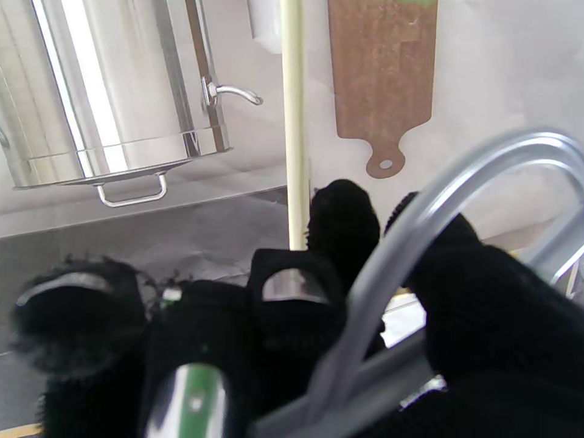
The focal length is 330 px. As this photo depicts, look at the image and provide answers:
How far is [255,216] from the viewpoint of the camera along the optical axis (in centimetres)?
47.9

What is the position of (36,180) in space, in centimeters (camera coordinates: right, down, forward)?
(-32.7, -4.9, 40.2)

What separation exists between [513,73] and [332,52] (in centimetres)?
30.2

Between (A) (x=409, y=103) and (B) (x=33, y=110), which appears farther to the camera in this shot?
(A) (x=409, y=103)

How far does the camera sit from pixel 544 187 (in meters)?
0.640

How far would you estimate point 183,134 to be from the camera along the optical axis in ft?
1.388

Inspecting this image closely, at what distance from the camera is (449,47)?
0.490m

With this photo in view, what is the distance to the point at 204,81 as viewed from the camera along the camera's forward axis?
41.1 cm

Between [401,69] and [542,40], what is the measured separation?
25.2cm

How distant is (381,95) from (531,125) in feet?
0.947

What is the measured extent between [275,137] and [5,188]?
0.353 meters

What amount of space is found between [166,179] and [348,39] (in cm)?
30.3

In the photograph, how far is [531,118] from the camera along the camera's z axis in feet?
1.876

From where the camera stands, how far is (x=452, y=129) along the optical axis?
0.528 m

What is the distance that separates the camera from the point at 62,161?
1.320ft

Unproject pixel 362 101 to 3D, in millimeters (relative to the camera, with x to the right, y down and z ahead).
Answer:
(98, -164, 473)

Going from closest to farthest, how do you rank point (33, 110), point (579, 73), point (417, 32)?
point (33, 110), point (417, 32), point (579, 73)

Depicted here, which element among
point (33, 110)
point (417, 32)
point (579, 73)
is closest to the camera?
point (33, 110)

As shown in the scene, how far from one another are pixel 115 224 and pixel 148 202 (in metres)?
0.055

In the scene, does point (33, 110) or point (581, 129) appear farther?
point (581, 129)

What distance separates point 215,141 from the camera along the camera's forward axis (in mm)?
433

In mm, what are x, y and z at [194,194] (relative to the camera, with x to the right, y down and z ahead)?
(-134, -33, 448)

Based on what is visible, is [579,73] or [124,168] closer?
[124,168]
